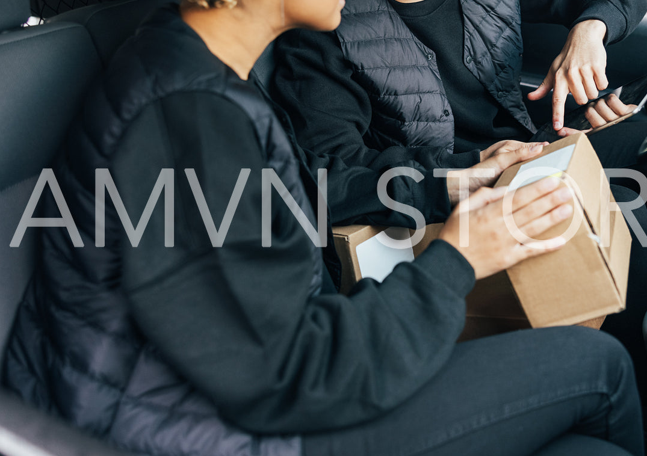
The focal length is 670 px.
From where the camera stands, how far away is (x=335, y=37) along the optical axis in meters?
1.43

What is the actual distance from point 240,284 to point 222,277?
2cm

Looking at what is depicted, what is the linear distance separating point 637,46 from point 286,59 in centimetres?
121

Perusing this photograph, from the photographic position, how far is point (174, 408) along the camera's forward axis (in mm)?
832

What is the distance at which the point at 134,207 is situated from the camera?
767 millimetres

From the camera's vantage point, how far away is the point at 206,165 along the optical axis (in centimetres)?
76

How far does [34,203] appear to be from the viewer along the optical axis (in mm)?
991

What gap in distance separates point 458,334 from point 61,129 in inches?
26.2

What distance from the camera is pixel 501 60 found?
64.5 inches

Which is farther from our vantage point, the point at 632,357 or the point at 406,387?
the point at 632,357

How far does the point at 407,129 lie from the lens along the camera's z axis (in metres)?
1.52

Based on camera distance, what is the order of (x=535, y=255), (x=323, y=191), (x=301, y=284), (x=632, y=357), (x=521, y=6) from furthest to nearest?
(x=521, y=6), (x=632, y=357), (x=323, y=191), (x=535, y=255), (x=301, y=284)

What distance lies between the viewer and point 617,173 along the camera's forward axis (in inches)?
61.3

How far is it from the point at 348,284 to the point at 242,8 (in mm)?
554

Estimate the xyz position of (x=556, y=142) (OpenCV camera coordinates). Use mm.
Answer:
(412, -152, 1162)

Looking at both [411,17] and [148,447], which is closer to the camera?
[148,447]

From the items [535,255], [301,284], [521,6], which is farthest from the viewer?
[521,6]

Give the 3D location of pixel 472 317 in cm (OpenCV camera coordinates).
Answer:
(28, 17, 124)

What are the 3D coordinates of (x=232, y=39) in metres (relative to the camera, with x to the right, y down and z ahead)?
(-0.13, -0.26, 0.94)

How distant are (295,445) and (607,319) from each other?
36.4 inches

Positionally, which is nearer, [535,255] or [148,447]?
[148,447]

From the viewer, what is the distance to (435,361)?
83cm

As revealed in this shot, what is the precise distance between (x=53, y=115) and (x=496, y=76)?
105 centimetres
